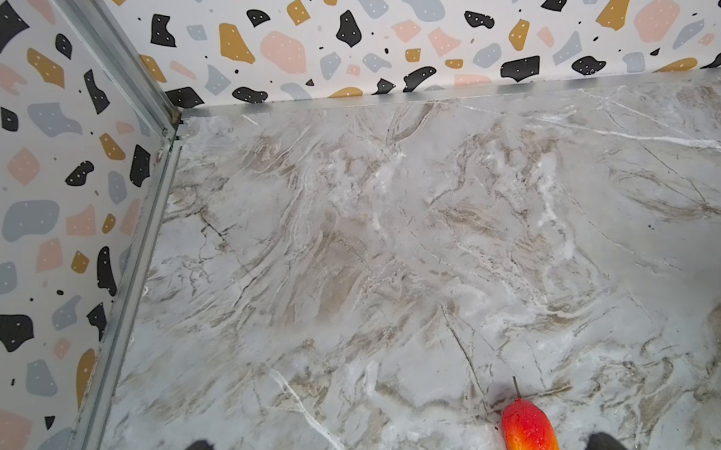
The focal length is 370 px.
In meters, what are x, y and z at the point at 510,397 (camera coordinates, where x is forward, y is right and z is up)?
(0.327, 0.140, -0.150)

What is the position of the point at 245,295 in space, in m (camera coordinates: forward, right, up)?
(0.419, -0.122, -0.072)

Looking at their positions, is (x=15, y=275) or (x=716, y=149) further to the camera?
(x=716, y=149)

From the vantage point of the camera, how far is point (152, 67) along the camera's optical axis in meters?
0.556

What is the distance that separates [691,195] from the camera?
0.400m

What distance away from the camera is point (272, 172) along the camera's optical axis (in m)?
0.502

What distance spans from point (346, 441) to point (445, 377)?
10.4cm

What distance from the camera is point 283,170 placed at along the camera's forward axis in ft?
1.643

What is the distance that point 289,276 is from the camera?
42.3 centimetres

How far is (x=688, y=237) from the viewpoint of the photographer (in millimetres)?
376

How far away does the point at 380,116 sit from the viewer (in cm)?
52.8

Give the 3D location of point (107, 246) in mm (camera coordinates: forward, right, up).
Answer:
(496, -307, -27)

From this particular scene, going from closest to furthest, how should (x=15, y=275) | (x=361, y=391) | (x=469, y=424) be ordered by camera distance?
(x=469, y=424)
(x=361, y=391)
(x=15, y=275)

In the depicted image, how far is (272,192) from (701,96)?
585 millimetres

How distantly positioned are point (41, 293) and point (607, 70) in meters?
0.753

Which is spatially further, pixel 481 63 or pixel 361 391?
pixel 481 63

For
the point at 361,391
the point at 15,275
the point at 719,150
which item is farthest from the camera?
the point at 719,150

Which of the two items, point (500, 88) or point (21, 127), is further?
point (500, 88)

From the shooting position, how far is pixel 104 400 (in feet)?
1.280

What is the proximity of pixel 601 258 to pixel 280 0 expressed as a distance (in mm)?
467

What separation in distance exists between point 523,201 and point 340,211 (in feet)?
0.719

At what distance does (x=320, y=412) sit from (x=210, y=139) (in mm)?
374

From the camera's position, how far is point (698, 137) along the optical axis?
17.25 inches
